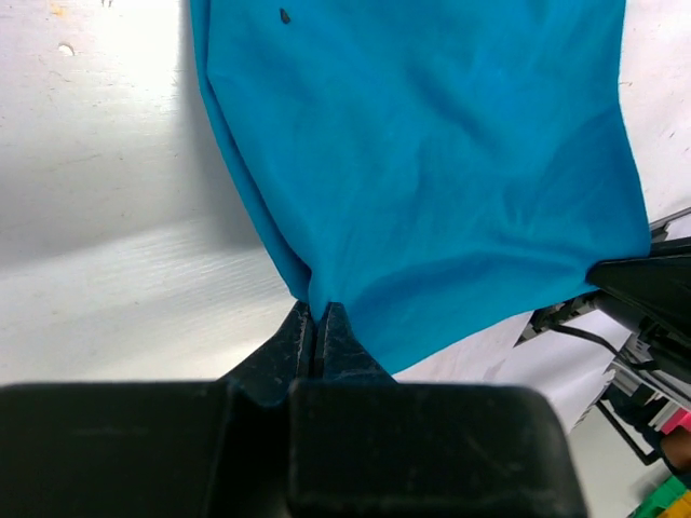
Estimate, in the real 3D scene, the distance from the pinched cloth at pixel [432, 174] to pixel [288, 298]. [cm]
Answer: 10.0
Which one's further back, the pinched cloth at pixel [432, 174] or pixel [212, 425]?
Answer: pinched cloth at pixel [432, 174]
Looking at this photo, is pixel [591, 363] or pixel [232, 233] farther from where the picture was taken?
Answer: pixel [591, 363]
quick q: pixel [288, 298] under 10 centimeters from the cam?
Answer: No.
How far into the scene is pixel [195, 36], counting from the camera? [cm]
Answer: 13.7
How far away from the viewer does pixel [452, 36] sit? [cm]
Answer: 17.9
